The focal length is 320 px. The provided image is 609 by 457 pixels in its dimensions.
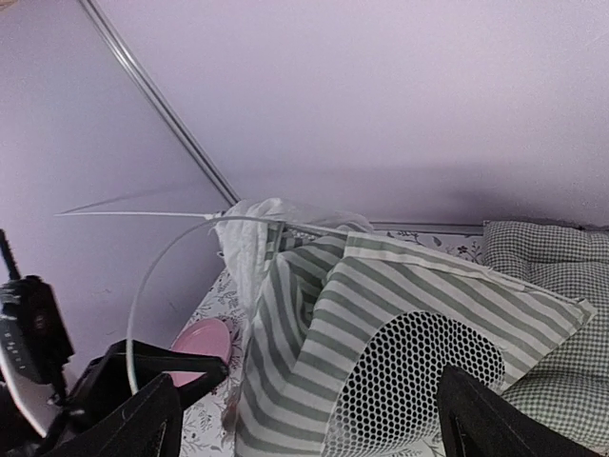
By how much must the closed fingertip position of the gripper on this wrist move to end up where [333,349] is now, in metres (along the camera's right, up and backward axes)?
(0.020, -0.041, -0.142)

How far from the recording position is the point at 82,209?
64.8 centimetres

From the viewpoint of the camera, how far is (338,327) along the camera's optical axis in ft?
0.806

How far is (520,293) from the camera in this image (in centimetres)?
25.7

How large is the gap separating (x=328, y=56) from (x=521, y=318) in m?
0.457

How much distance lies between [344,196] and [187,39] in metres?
0.488

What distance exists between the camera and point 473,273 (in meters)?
0.266

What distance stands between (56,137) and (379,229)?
78.1cm

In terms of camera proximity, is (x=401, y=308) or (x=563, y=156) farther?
(x=563, y=156)

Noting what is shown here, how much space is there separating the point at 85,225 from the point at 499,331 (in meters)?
0.820

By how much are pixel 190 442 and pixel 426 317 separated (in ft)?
1.768

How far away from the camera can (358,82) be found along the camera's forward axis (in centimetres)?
48.8

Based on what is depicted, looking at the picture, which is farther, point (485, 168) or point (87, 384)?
point (485, 168)

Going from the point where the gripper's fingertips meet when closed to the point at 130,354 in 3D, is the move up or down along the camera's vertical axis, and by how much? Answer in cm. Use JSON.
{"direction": "down", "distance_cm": 3.1}

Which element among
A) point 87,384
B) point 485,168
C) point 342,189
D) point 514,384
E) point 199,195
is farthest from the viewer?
point 199,195

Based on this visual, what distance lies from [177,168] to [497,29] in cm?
80.4

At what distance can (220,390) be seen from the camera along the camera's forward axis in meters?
0.583

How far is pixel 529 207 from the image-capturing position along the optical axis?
1.573 ft

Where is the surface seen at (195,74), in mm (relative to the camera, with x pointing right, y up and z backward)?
(-247, 340, -644)

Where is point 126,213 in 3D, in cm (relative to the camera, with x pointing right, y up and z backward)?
(-45.4, 3.3, -73.5)

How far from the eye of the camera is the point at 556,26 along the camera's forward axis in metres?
0.264

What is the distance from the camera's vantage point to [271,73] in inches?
21.80

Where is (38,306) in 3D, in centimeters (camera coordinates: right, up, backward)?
(-13.5, -4.0, -12.2)

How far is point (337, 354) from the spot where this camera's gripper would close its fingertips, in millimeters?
149

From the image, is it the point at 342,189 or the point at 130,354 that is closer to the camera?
the point at 130,354

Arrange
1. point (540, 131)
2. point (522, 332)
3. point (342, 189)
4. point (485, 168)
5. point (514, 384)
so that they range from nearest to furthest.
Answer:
1. point (522, 332)
2. point (514, 384)
3. point (540, 131)
4. point (485, 168)
5. point (342, 189)

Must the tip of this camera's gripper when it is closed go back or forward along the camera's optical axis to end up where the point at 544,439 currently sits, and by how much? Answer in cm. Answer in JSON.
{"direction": "back", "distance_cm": 4.6}
